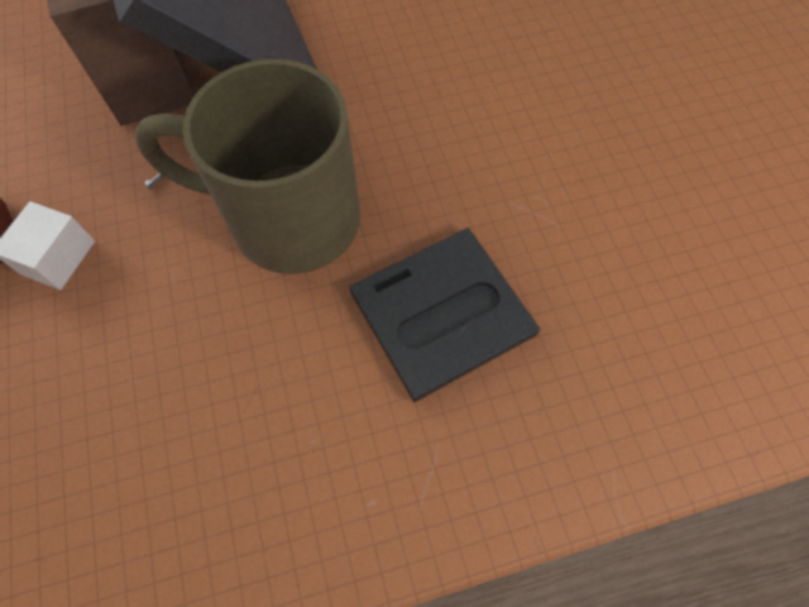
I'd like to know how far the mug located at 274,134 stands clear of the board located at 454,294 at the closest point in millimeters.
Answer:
21
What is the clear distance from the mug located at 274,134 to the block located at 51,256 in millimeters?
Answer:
48
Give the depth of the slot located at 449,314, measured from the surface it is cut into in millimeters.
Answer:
4
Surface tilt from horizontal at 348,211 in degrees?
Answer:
90
